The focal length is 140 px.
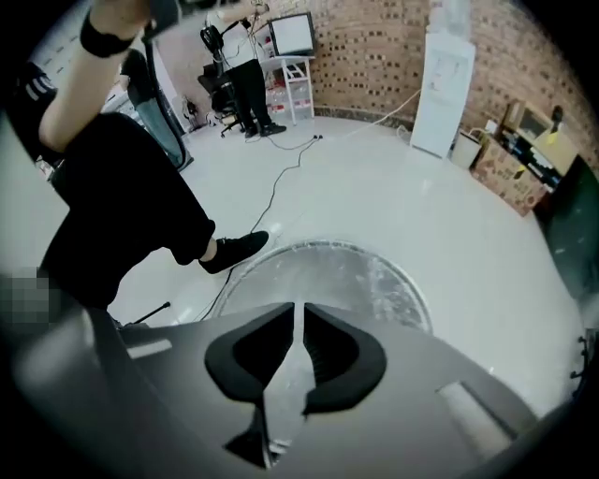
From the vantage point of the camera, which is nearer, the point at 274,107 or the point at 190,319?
the point at 190,319

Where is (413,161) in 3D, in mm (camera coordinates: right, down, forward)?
(744, -482, 717)

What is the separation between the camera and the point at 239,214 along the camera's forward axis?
665 millimetres

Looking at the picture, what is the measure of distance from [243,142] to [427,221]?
1.709 metres

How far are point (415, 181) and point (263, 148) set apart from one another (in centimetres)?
116.0

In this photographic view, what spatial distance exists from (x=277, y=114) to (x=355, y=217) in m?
1.720

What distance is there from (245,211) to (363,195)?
0.567 meters

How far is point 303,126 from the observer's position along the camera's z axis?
51.12 inches

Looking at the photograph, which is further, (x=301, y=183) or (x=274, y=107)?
(x=274, y=107)

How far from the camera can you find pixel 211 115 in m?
2.902

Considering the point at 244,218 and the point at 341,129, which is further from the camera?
the point at 341,129

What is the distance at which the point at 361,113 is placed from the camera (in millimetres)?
1180

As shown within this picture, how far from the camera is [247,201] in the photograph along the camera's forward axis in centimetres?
70.9

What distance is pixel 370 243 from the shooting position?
47.5cm

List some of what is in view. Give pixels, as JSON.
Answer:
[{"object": "basket", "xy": [313, 245]}, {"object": "clear bag", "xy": [386, 285]}]

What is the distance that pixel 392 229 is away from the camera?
0.489m

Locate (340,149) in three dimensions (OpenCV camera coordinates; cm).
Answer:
(28.4, -60.1, 88.4)

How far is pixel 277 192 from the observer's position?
0.710 meters
